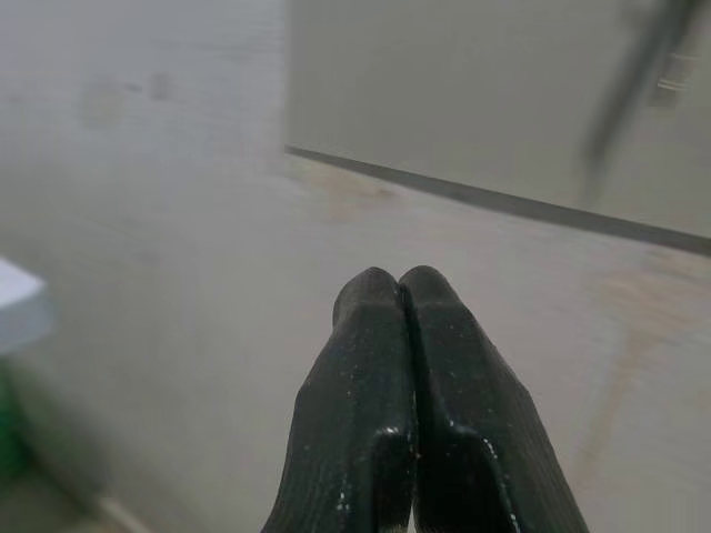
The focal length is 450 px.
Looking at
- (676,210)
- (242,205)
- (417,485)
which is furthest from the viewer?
(242,205)

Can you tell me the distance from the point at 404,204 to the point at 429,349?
0.817 ft

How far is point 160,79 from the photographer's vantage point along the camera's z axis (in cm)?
40.4

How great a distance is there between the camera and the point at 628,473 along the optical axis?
283 millimetres

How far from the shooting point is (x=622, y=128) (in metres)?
0.225

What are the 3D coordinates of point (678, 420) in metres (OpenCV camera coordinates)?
(0.188, 0.090, 0.258)

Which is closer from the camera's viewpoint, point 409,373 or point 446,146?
point 409,373

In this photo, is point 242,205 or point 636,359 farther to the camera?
point 242,205

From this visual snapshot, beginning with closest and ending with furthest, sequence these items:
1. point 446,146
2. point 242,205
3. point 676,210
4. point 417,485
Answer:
point 417,485 < point 676,210 < point 446,146 < point 242,205

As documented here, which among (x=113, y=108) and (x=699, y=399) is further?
(x=113, y=108)

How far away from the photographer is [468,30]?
0.249 meters

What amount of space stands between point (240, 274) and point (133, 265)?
0.183 m

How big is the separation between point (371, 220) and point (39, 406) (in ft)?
2.866

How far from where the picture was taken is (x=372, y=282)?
0.089 metres

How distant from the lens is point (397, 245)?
1.057 ft

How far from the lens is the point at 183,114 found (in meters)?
0.402

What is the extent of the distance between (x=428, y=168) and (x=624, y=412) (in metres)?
0.192

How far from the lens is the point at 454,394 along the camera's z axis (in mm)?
60

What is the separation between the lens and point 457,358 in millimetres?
66

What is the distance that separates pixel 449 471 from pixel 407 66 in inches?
10.34

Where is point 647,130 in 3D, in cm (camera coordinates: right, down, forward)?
(14.5, -6.6, 22.0)

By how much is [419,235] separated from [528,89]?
0.113 meters

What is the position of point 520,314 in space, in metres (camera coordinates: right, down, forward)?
(0.108, 0.033, 0.289)
